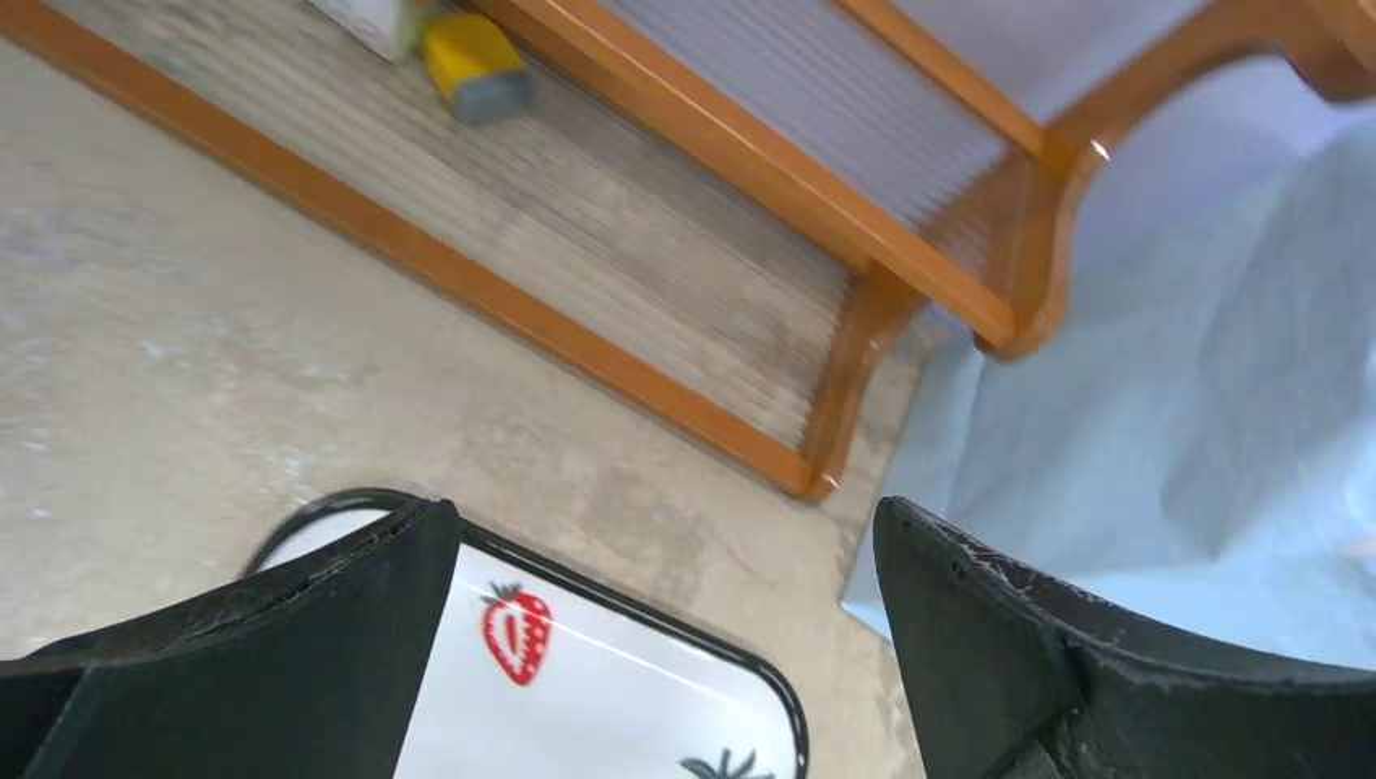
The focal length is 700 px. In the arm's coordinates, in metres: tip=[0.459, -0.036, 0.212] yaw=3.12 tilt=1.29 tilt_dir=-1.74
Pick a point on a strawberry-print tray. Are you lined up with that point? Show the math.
Strawberry-print tray: at (580, 690)
Spot straight below the gripper: (467, 607)
Gap right in the picture ≈ 0.055 m
Gap up in the picture ≈ -0.033 m
Picture right, in the arm's axes = (cos(yaw), sin(yaw)) = (cos(3.12), sin(3.12)) = (-1.000, 0.022)
Picture up, in the arm's axes = (-sin(yaw), cos(yaw)) = (-0.022, -1.000)
Move = gap right · picture right + gap up · picture up = 0.055 · (-1.000, 0.022) + (-0.033) · (-0.022, -1.000) = (-0.054, 0.034) m
New position = tip + move = (0.459, -0.036) + (-0.054, 0.034) = (0.405, -0.002) m
Distance to move = √((-0.054)² + 0.034²) = 0.064 m
Lined up (within 0.02 m)? 0.064 ≥ 0.02, so no
